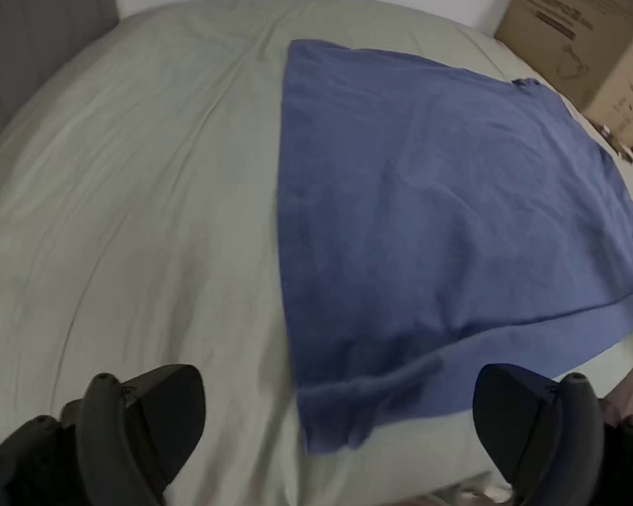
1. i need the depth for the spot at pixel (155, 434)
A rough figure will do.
From the lens, the spot at pixel (155, 434) is about 2 in away.
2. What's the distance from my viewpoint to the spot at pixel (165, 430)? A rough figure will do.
The spot at pixel (165, 430) sits 2 in from the camera.
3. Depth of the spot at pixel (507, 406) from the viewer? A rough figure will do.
The spot at pixel (507, 406) has a depth from the camera of 2 in.
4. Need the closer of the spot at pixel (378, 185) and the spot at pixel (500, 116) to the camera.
Of the spot at pixel (378, 185) and the spot at pixel (500, 116), nearest the camera position is the spot at pixel (378, 185).
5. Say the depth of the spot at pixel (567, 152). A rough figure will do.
The distance from the camera to the spot at pixel (567, 152) is 10 in.
